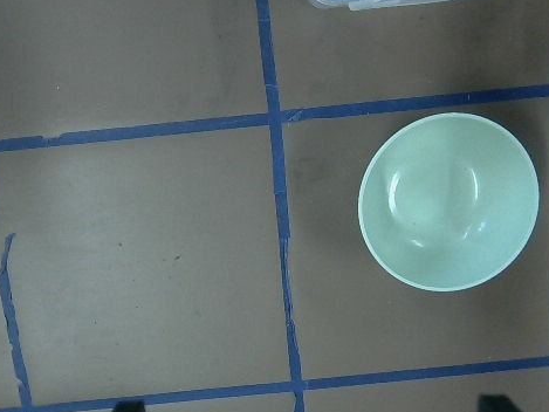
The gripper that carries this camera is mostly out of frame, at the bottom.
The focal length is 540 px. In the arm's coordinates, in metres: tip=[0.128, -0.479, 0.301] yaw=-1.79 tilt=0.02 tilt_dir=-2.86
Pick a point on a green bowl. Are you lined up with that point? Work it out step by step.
Green bowl: pixel (448, 191)
Spot straight below the gripper: (279, 235)
Gap right in the image ≈ 0.142 m
Gap up in the image ≈ 0.036 m
Image right, in the arm's axes = (cos(yaw), sin(yaw)) = (cos(-1.79), sin(-1.79)) = (-0.217, -0.976)
Image up, in the arm's axes = (-sin(yaw), cos(yaw)) = (0.976, -0.217)
Move = gap right · image right + gap up · image up = 0.142 · (-0.217, -0.976) + 0.036 · (0.976, -0.217) = (0.004, -0.146) m
New position = tip + move = (0.128, -0.479) + (0.004, -0.146) = (0.132, -0.625) m
Distance to move = √(0.004² + (-0.146)²) = 0.146 m
Lined up (within 0.02 m)? 0.146 ≥ 0.02, so no
